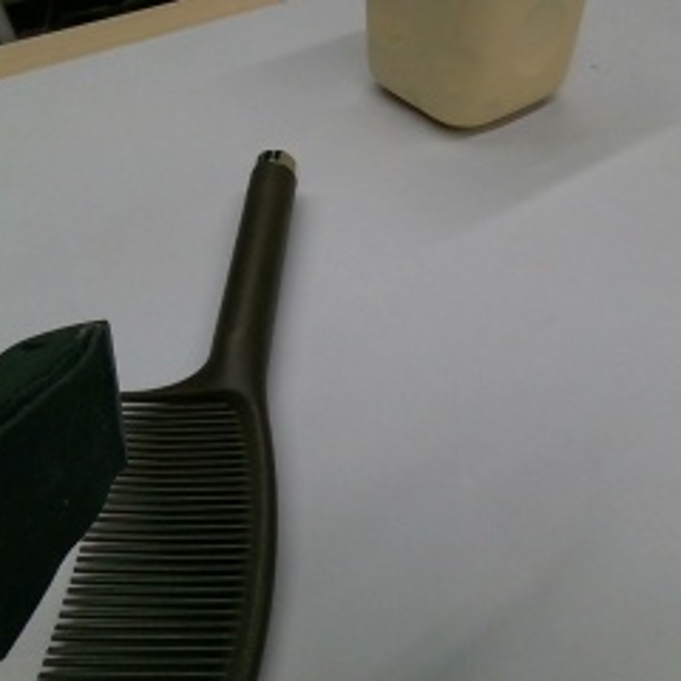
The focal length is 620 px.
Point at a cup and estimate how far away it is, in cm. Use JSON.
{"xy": [475, 55], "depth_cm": 26.1}
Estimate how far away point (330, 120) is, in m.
0.302
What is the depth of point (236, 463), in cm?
16.9
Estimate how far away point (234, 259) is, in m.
0.214
